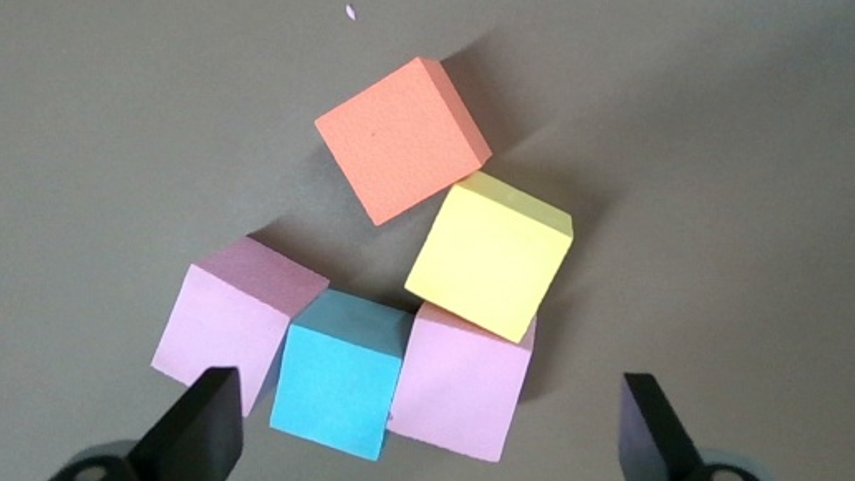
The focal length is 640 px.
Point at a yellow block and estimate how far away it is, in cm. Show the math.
Position in the image: (497, 242)
Opposite edges: (432, 225), (550, 283)
Size in pixels = sqrt((550 - 432)**2 + (283 - 225)**2) = 131 px
Physical size ~ 6.2 cm
Depth = focal length * physical size / size in pixels = 640 * 6.2 / 131 = 30.3 cm
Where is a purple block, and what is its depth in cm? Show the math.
Position in the image: (241, 297)
Opposite edges: (180, 291), (280, 344)
Size in pixels = sqrt((280 - 180)**2 + (344 - 291)**2) = 113 px
Physical size ~ 5.9 cm
Depth = focal length * physical size / size in pixels = 640 * 5.9 / 113 = 33.4 cm
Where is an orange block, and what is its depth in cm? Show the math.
Position in the image: (403, 140)
Opposite edges: (372, 85), (435, 191)
Size in pixels = sqrt((435 - 372)**2 + (191 - 85)**2) = 123 px
Physical size ~ 5.7 cm
Depth = focal length * physical size / size in pixels = 640 * 5.7 / 123 = 29.7 cm
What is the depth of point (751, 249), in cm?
34.8
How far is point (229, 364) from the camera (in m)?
0.332
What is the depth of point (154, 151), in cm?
38.4
